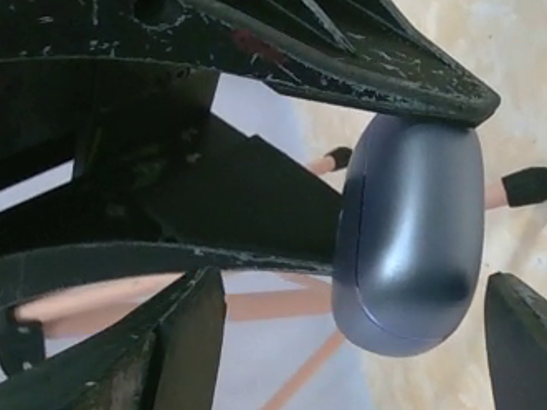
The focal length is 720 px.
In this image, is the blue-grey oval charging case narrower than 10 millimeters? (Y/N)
N
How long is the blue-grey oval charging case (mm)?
52
